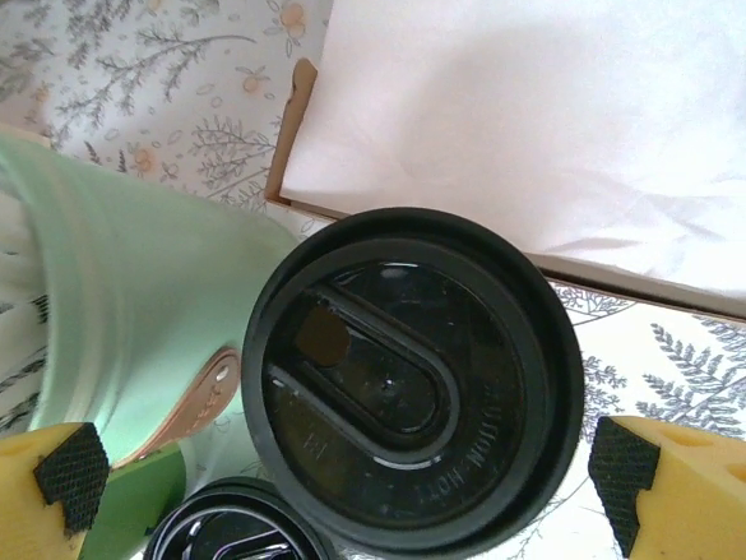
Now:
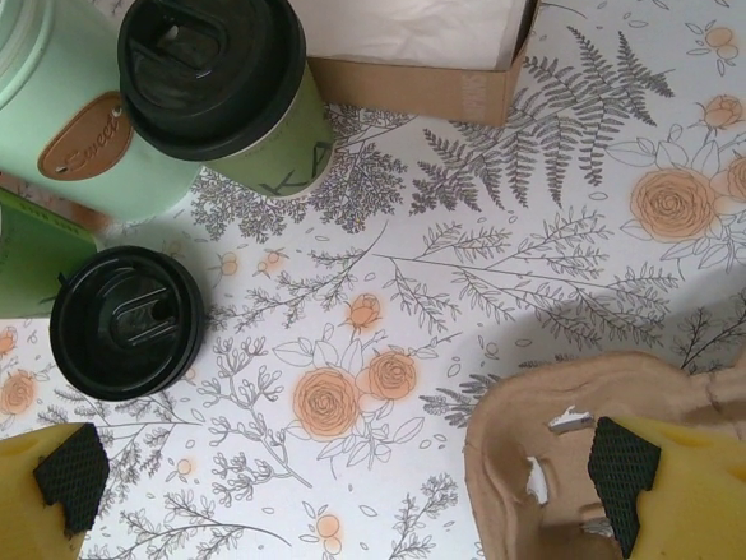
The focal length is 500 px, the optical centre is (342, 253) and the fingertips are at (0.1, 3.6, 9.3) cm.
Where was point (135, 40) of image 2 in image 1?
[278, 366]
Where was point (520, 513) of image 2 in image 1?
out of view
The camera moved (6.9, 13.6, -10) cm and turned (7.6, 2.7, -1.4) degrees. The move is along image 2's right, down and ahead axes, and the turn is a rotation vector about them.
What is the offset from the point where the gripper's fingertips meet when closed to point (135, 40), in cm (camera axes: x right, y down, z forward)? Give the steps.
Same point in image 1: (278, 366)
Lens distortion: small
Corrected for the turn = (278, 366) rotated by (-7.6, -2.7, 1.4) degrees = (247, 437)
Disparity in y = 437 - 40 = 397 px
Pixels from centre = 437 - 253 = 184 px
Depth = (focal length * move down - pixels from centre * move ahead) / disparity = (500 * 13.6 - 184 * (-10)) / 397 = (6800 - (-1840)) / 397 = 8640 / 397 = 21.8 cm
Right of the camera = (x - centre x) * depth / focal length = (135 - 342) * 21.8 / 500 = -9.0 cm
Down from the camera = (y - centre y) * depth / focal length = (40 - 253) * 21.8 / 500 = -9.3 cm
From the fingertips = (right, down, depth) - fingertips = (-9.0, -9.3, 21.8) - (0.1, 3.6, 9.3) = (-9.1, -12.9, 12.5) cm
Would the fingertips close on that exact spot? no
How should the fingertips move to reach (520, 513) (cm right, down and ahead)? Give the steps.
Same point in image 1: out of view, so can't triangulate
Depth ~ 21.9 cm
Right of the camera ~ 7.9 cm
Down from the camera ~ 11.5 cm
From the fingertips = (right, down, depth) - fingertips = (7.9, 11.5, 21.9) - (0.1, 3.6, 9.3) = (7.8, 7.9, 12.6) cm
Would the fingertips close on that exact spot? no
